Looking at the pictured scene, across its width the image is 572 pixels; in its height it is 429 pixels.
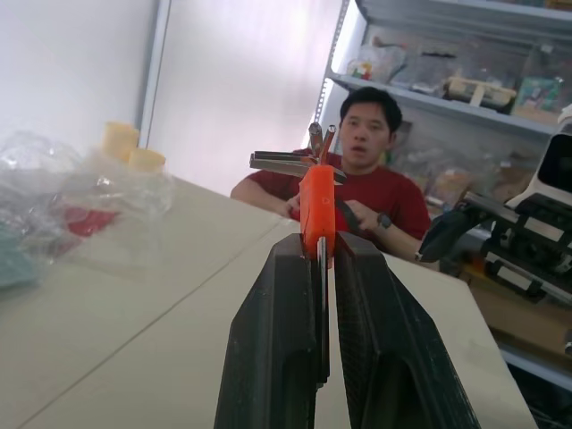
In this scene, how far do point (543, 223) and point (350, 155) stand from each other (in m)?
0.875

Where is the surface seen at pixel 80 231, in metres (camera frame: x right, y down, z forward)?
(-0.255, 0.018, 0.436)

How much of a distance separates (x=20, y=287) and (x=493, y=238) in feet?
1.314

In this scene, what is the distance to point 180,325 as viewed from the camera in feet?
1.123

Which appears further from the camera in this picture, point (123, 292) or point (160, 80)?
point (160, 80)

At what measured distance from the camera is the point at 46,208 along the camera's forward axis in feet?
1.314

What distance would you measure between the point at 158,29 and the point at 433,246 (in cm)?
102.5

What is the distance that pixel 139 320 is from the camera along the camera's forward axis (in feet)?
1.094

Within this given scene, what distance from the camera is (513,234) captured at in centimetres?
21.2

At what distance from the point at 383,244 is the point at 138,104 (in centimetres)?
79.3

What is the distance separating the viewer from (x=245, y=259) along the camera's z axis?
0.510 metres

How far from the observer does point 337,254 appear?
91 mm

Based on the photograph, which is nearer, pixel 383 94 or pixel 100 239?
pixel 100 239

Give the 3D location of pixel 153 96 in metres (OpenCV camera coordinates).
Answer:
(-0.390, -0.352, 1.032)

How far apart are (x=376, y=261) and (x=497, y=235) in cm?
18.1

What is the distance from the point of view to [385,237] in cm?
92.9

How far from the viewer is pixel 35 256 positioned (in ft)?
1.187

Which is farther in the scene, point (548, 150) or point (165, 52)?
point (165, 52)

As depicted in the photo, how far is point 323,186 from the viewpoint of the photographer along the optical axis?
0.097 metres

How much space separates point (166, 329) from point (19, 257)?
15.8 cm

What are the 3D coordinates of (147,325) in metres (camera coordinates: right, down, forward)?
(-0.131, 0.103, 0.330)

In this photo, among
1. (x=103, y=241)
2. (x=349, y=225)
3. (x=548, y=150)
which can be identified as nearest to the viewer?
(x=548, y=150)

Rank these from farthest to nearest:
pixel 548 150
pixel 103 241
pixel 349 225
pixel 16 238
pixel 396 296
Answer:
pixel 349 225, pixel 103 241, pixel 16 238, pixel 548 150, pixel 396 296
